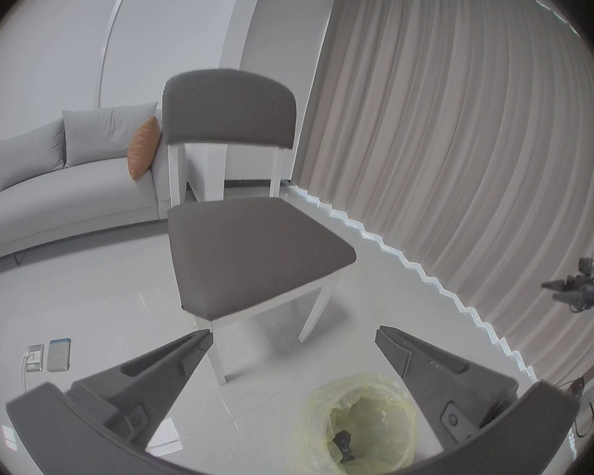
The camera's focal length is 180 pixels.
In this picture, how far from the camera is the surface at (308,262)? Answer in cm. Tell me briefly.

About 34.0 centimeters.

Tell me if the surface at (346,182) is farther away than the surface at (259,267). Write 1 for yes and 0 for no.

1

Figure out whether the surface at (339,292) or the surface at (332,244) is nearer the camera. Answer in a sentence.

It looks like the surface at (332,244) is nearer.

Checking: how far is the surface at (247,350) from my camera right now? Answer in cm. Tell me briefly.

Maybe 55.5 centimeters.

From where this photo was taken, how far away is the surface at (323,353)? Answer in cm. Tell me briefly.

60.7 centimeters or so.

